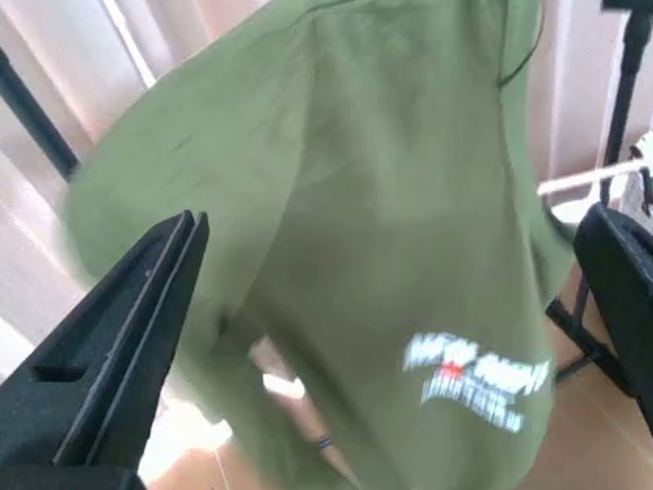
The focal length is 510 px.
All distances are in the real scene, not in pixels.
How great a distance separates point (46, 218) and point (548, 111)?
3.373ft

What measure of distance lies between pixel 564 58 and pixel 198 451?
123.9 centimetres

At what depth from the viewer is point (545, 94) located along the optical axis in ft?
3.616

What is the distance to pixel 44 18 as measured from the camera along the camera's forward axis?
2.144 ft

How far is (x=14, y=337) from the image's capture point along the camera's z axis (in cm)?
91.0

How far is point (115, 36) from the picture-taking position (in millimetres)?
677

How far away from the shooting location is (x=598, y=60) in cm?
111.3

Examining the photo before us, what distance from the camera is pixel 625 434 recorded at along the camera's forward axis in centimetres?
105.9

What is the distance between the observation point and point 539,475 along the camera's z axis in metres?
1.046

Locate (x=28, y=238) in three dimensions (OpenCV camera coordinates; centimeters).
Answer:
(-46.7, -1.0, 82.7)

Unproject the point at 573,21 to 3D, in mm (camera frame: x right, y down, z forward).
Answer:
(504, -456, 1012)

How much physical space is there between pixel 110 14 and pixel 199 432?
990 mm

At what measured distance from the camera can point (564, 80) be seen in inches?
43.41

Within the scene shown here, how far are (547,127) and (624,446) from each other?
2.377 feet

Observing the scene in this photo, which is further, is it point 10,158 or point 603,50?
point 603,50

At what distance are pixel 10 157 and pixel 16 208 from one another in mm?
101

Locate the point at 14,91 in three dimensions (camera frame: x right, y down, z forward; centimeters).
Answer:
(-23.5, -11.6, 39.8)

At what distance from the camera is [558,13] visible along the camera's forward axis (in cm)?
98.3

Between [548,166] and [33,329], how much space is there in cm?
117.8
